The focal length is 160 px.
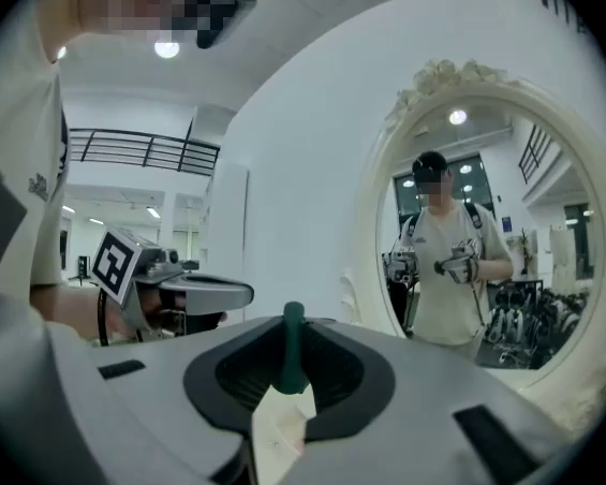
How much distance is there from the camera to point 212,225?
0.996 meters

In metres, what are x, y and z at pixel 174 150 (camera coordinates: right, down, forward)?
(-2.890, -2.072, 2.719)

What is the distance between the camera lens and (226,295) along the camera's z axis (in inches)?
6.47

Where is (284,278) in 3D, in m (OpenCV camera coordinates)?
(-0.078, 0.156, 0.689)

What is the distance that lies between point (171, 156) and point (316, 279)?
13.826ft

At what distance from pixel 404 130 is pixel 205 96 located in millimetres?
4844

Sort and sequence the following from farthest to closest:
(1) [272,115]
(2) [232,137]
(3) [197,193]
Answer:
(3) [197,193], (2) [232,137], (1) [272,115]

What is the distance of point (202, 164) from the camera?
3112mm

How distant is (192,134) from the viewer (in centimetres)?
299.5

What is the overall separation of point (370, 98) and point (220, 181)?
1039 millimetres

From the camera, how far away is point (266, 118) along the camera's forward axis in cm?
99.3

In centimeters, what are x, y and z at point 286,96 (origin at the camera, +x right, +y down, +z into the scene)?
(-8.3, -87.7, 76.3)

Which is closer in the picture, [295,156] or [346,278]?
[346,278]

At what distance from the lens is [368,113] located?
34.7 centimetres

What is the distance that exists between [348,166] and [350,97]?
0.817 ft

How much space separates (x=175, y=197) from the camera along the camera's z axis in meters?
2.662

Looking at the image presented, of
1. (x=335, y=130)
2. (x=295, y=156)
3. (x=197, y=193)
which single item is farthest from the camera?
(x=197, y=193)

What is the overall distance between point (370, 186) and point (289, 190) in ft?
1.374

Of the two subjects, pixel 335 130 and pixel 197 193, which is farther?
pixel 197 193

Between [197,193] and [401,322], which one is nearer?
[401,322]

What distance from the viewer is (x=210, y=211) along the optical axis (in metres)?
0.989

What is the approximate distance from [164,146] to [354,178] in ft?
14.136

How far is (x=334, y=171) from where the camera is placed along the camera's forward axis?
0.472m
